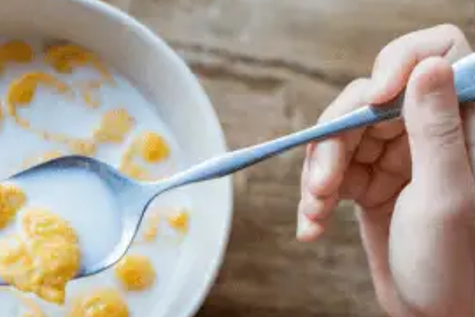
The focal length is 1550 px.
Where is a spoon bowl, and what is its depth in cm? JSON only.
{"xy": [77, 179], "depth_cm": 51.3}
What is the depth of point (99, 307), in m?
0.517
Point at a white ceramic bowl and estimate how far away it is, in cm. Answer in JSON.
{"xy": [123, 58], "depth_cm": 52.9}
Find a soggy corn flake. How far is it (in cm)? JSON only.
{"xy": [39, 256], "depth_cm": 50.2}
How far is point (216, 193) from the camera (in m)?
0.508
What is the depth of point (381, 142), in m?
0.548
